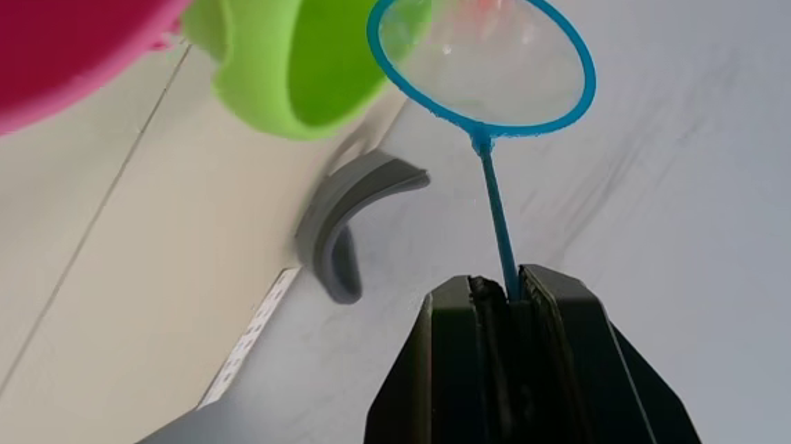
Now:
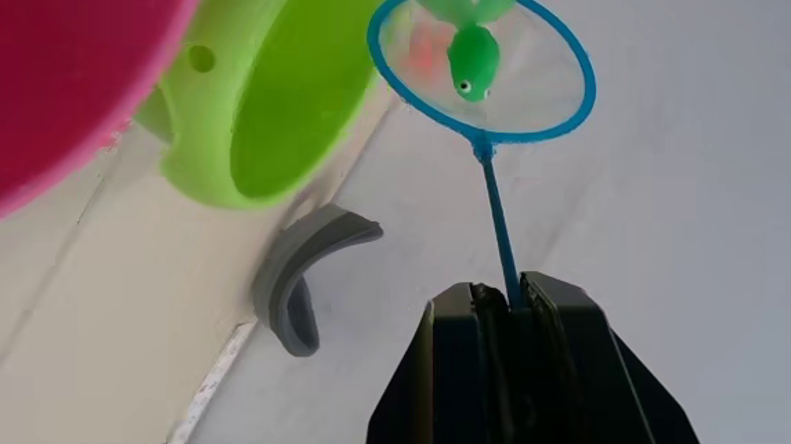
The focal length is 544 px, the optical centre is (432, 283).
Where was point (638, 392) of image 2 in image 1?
on the gripper
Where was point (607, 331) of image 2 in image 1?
on the gripper
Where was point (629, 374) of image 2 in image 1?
on the gripper
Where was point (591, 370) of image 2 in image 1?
on the gripper
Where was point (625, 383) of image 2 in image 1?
on the gripper
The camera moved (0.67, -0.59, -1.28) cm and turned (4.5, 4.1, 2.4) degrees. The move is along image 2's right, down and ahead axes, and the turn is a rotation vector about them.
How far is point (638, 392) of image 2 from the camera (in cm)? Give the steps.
In image 1: it moves with the camera, so can't triangulate
Depth ≈ 6.3 cm
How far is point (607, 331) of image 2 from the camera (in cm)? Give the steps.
In image 1: it moves with the camera, so can't triangulate
Depth ≈ 6.9 cm
